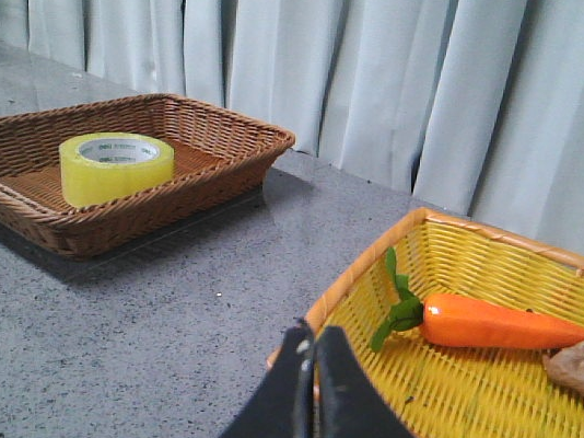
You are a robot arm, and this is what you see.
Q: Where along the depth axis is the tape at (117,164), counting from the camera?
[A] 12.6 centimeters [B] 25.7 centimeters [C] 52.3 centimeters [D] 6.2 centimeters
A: C
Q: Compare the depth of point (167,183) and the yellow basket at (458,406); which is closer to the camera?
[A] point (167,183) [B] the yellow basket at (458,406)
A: B
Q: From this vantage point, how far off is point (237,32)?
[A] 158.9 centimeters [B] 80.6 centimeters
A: B
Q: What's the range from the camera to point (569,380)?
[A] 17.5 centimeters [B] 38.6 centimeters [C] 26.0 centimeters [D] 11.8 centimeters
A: B
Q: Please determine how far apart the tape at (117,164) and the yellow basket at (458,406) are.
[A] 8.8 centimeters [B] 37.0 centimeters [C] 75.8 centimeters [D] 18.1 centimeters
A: B
